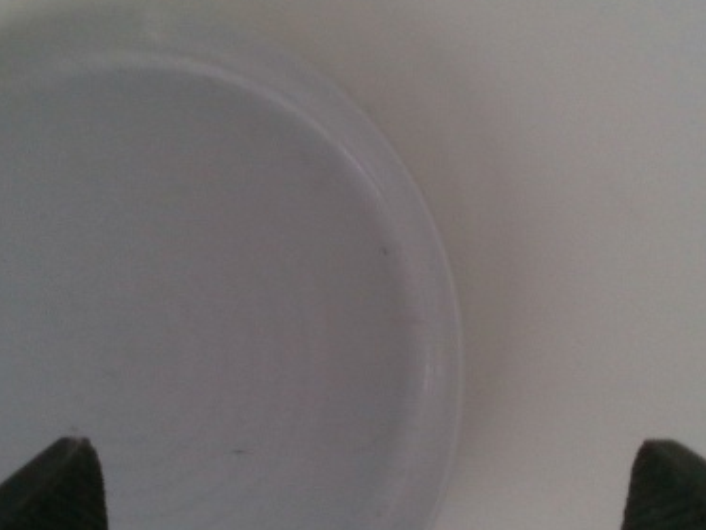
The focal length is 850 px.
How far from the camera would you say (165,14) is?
0.237 m

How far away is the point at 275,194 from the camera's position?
0.231 m

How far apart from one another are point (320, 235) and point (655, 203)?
84 millimetres

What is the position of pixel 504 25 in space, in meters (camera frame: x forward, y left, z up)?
(0.225, -0.039, 0.062)

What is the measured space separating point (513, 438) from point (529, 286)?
0.039 meters

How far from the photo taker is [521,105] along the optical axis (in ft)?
0.732

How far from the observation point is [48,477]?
10.0 cm

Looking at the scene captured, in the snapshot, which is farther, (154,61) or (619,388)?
(154,61)

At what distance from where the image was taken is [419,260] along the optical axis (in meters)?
0.223

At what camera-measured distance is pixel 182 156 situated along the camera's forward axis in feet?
0.769

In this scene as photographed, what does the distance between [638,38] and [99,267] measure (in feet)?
0.504

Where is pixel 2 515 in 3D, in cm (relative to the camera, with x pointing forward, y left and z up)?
(9.0, 3.8, -2.7)

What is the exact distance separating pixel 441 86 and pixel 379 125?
19 millimetres

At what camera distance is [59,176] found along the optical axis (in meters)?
0.238

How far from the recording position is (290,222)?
0.230 m

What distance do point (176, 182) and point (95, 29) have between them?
0.051m

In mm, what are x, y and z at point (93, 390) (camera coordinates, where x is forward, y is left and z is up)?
(233, 72, -35)

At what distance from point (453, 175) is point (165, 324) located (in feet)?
0.286

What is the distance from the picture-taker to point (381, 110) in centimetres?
22.8
